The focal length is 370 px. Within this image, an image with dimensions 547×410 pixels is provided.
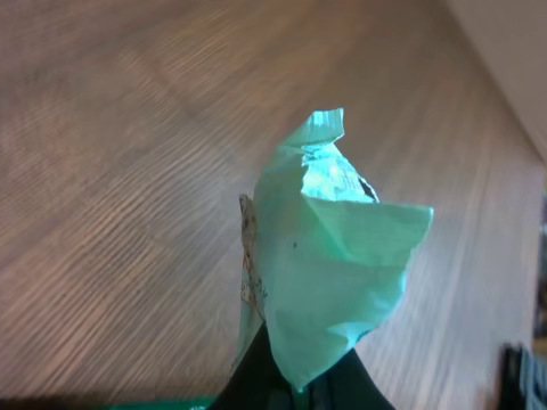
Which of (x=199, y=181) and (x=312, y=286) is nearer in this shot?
(x=312, y=286)

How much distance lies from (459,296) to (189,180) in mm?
291

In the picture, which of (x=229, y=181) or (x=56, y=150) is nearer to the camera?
(x=56, y=150)

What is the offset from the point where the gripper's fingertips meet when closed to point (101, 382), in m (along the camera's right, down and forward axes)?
(-0.087, 0.049, 0.084)

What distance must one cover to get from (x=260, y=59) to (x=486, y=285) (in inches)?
13.18

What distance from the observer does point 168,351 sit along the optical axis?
0.198m

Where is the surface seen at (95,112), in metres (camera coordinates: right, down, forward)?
(-0.097, -0.051, 0.210)

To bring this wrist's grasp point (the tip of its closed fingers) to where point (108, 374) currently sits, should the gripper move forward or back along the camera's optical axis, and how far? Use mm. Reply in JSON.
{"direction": "forward", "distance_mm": 86}

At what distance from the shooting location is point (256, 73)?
0.283 m

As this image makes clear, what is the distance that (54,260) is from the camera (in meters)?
0.182

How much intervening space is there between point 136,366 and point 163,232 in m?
0.069

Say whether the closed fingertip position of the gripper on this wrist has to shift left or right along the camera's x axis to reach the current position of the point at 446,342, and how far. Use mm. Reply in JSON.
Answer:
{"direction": "right", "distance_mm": 153}

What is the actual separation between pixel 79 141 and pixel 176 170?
0.171 feet

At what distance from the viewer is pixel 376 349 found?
27.9 centimetres

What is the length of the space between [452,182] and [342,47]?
195 millimetres

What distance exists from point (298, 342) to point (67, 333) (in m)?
0.150

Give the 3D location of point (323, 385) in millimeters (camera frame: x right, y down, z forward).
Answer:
(9, 32, 66)

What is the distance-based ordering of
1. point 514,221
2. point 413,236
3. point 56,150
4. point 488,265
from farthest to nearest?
1. point 514,221
2. point 488,265
3. point 56,150
4. point 413,236

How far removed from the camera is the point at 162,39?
24.5 centimetres

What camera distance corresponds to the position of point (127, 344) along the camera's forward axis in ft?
0.620

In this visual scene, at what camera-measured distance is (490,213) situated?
1.449ft

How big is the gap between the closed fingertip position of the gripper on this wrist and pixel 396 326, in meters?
0.232

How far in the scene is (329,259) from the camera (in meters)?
0.070

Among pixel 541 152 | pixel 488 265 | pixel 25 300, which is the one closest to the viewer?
pixel 25 300

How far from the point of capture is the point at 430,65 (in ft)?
1.476

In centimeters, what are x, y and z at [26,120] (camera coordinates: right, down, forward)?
(-12.1, -4.2, 19.1)

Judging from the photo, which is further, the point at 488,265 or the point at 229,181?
the point at 488,265
